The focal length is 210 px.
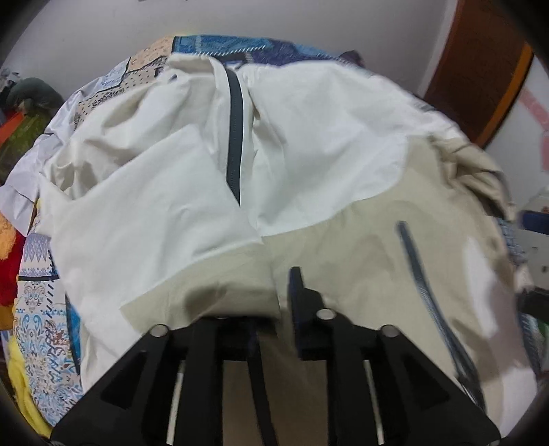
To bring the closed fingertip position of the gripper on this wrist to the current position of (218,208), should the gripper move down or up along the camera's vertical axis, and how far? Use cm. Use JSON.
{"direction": "up", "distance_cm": 4.3}

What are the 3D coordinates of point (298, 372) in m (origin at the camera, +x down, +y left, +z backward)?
(0.102, -0.015, -0.115)

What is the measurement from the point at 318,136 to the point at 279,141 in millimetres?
34

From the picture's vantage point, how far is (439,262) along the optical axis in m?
0.14

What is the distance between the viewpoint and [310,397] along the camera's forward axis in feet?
0.34

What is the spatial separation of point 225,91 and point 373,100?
0.15 metres

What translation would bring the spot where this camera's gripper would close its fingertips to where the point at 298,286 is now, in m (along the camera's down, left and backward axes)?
(-0.002, -0.011, 0.028)

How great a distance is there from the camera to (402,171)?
165 mm

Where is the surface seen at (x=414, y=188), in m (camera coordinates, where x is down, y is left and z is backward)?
(-0.029, -0.125, -0.160)

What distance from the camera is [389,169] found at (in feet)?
0.55

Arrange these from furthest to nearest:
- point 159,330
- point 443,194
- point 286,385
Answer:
point 443,194 → point 286,385 → point 159,330

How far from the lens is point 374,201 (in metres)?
0.16

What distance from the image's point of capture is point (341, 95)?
0.18m

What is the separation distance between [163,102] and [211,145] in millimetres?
58

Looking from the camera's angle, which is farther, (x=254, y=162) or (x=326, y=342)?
(x=254, y=162)

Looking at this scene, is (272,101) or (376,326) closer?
(376,326)

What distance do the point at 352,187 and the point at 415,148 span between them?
0.289 feet

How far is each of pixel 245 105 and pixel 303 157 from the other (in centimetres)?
6.8

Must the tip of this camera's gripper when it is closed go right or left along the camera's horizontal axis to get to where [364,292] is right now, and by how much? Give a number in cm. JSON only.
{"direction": "right", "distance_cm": 6.5}

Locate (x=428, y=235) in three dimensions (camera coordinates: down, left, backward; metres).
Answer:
(0.013, -0.132, -0.147)

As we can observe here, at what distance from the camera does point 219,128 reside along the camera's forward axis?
15.1cm

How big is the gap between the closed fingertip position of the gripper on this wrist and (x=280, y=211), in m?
0.06

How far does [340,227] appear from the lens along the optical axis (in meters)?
0.16

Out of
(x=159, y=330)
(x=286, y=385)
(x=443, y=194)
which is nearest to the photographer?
(x=159, y=330)

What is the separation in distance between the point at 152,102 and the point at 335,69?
0.670 ft

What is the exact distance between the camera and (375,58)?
1177 millimetres

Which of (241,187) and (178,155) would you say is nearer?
(178,155)
